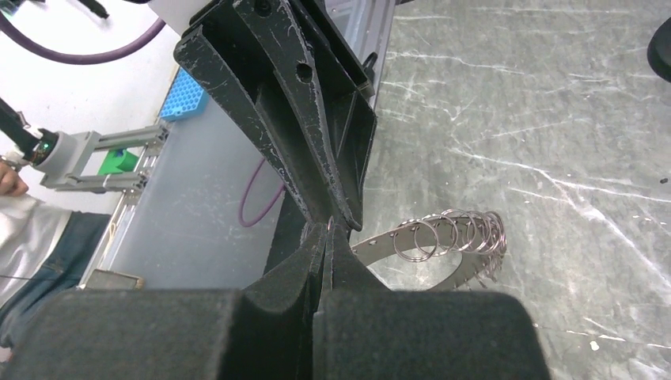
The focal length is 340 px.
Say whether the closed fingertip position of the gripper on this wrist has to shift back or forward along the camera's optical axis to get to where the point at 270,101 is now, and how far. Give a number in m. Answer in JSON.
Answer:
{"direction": "forward", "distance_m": 0.031}

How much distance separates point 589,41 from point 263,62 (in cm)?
43.0

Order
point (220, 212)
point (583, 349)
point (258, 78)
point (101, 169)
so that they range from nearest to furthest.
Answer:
point (258, 78)
point (583, 349)
point (220, 212)
point (101, 169)

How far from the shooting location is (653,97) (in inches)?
13.96

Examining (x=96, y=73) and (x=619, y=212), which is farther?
(x=96, y=73)

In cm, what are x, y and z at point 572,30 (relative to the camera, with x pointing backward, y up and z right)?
(-43.0, 20.0, 29.2)

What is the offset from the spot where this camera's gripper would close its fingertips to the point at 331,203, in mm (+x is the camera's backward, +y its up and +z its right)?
(-27, 11, 1)

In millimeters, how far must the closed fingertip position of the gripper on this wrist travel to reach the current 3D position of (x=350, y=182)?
39

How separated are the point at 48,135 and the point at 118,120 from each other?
170.6 centimetres

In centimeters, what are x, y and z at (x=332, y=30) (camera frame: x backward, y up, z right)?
(-18.8, 8.7, -0.5)

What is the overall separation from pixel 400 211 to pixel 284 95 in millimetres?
278

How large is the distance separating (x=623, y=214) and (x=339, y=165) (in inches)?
12.10

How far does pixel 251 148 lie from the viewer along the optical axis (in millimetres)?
614

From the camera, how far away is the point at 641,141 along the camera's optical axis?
34.2 cm

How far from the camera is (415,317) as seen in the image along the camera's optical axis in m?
0.032

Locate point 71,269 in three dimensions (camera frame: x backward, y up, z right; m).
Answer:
(-0.871, -0.208, -0.693)

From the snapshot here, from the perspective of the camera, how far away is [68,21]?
1945 millimetres

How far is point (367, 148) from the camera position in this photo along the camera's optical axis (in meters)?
0.201

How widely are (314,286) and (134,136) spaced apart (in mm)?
888

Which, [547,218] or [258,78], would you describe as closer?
[258,78]

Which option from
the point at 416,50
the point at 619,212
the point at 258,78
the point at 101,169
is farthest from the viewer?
the point at 101,169

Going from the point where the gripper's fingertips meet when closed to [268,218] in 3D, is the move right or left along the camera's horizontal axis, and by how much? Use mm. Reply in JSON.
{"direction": "left", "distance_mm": 105}

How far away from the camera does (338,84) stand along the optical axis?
193 millimetres

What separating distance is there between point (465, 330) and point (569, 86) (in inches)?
18.48

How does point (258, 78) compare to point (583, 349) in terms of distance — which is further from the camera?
point (583, 349)

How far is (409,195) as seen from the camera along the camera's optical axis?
0.434 meters

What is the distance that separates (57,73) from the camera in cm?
200.9
